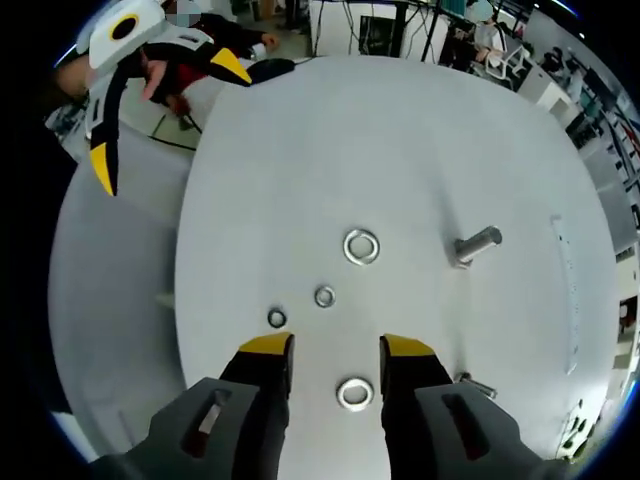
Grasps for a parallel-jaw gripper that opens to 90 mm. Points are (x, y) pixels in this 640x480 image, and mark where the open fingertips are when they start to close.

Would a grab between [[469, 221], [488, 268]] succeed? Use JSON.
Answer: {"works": true}

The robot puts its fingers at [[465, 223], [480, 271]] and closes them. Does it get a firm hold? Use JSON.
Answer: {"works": true}

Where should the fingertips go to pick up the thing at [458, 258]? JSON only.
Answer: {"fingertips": [[453, 231], [496, 259]]}

